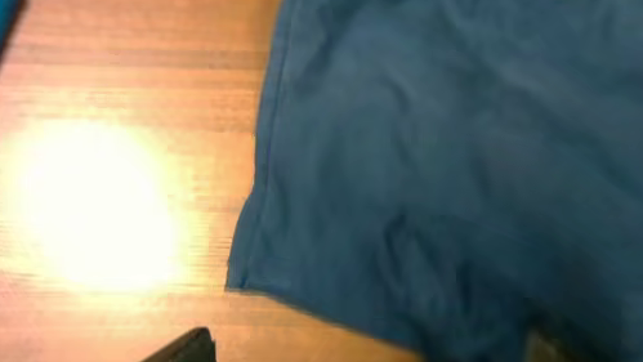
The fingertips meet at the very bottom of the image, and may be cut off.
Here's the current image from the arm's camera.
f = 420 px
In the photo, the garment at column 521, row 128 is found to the right of the gripper.
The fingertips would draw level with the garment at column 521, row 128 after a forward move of 21.6 centimetres.
